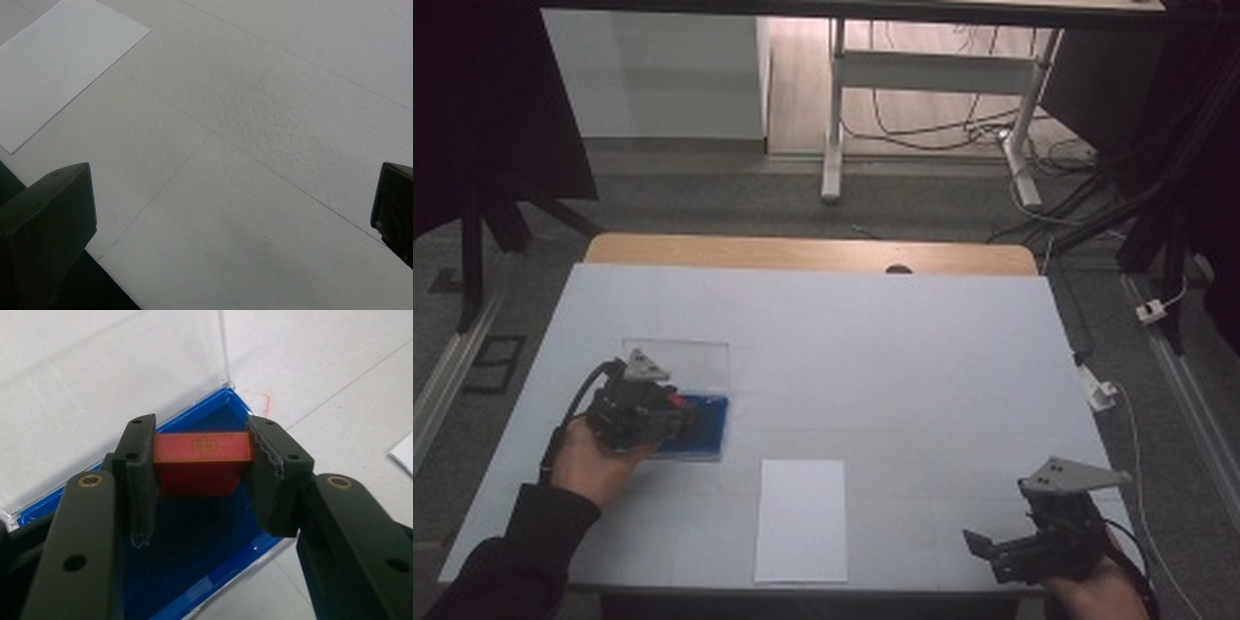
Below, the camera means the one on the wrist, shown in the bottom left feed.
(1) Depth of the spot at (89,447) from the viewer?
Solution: 161 mm
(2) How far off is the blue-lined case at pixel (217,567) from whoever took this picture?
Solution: 128 mm
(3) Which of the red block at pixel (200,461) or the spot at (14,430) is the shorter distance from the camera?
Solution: The red block at pixel (200,461)
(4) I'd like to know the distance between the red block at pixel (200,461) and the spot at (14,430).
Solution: 132 mm
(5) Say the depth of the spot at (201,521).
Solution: 136 mm
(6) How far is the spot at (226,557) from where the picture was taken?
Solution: 130 mm
